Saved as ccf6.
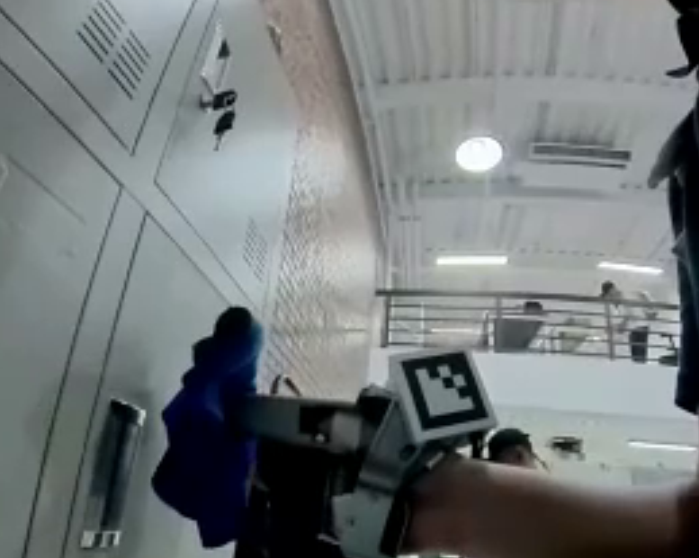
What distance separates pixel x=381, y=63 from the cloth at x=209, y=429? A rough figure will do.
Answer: 511 centimeters
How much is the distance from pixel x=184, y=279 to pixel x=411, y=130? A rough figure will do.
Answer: 534 centimeters
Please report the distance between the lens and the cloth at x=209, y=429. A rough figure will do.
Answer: 25 centimeters
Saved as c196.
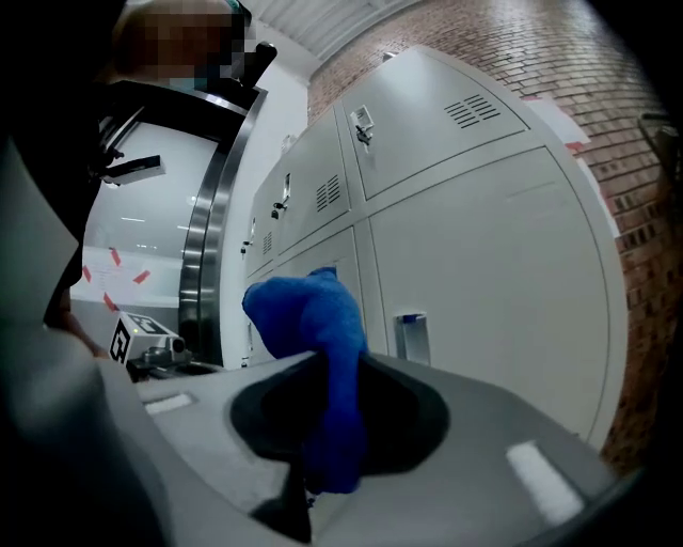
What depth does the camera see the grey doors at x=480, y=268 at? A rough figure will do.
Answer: 14 centimeters
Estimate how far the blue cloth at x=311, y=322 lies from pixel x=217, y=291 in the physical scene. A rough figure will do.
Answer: 63 centimeters
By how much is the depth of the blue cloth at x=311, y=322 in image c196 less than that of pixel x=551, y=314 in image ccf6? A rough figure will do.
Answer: 587 centimeters
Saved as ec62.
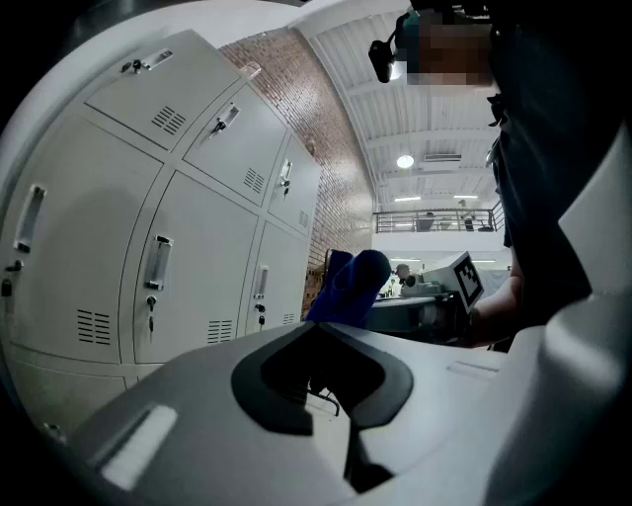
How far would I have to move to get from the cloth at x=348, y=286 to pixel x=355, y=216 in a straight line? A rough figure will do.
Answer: 336 centimeters
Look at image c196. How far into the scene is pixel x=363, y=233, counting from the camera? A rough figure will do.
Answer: 25 centimeters
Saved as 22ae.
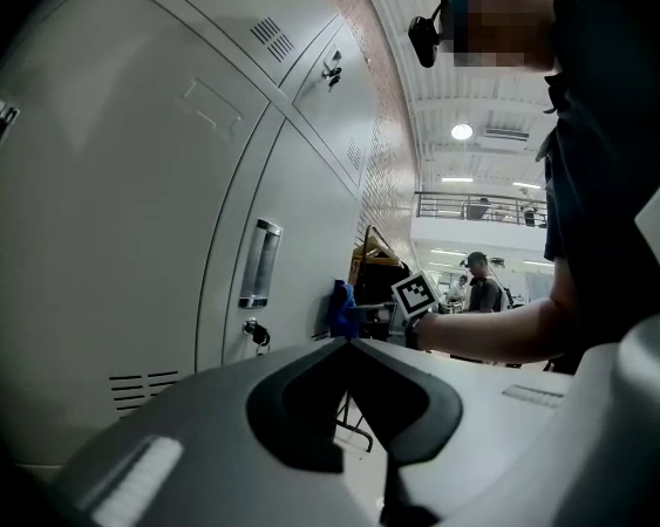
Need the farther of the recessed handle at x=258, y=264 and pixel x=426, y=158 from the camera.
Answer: pixel x=426, y=158
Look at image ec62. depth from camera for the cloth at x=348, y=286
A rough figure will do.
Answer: 11 centimeters
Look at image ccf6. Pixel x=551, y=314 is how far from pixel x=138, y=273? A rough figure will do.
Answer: 647 centimeters
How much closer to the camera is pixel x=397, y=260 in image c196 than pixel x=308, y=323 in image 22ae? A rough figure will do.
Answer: 11 centimeters
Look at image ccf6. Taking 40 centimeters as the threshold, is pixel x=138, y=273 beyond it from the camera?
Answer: no
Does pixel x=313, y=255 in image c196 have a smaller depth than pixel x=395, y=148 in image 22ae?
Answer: yes
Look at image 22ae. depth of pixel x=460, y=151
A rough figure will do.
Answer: 375 centimeters
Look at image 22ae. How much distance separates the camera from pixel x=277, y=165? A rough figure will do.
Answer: 21 centimeters
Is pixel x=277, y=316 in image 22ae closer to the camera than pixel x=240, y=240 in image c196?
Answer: yes
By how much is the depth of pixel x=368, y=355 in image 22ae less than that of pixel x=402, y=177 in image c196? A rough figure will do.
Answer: 12 centimeters
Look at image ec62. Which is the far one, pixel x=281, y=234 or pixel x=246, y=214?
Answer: pixel x=281, y=234
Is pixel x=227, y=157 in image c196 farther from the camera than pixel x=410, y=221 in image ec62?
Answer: no
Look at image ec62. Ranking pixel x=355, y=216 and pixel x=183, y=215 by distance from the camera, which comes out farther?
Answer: pixel x=355, y=216
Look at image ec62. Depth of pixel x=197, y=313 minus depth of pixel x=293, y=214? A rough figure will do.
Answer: -33 centimeters
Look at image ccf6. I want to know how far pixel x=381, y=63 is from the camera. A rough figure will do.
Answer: 469 centimeters
